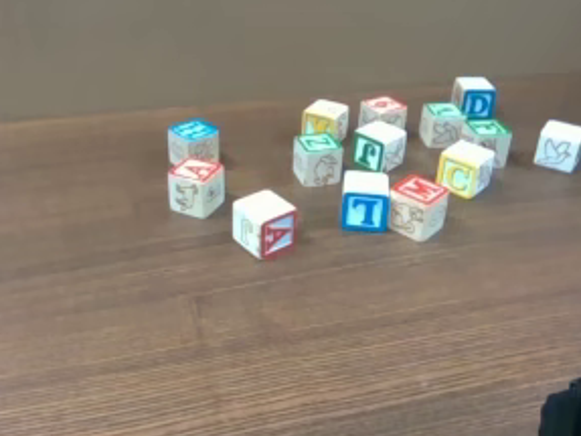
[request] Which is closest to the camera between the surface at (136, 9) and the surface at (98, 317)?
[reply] The surface at (98, 317)
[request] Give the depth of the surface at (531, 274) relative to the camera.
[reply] 16.4 inches
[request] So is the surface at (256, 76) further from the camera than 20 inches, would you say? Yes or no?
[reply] Yes
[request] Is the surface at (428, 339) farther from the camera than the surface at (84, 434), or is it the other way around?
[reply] The surface at (428, 339)
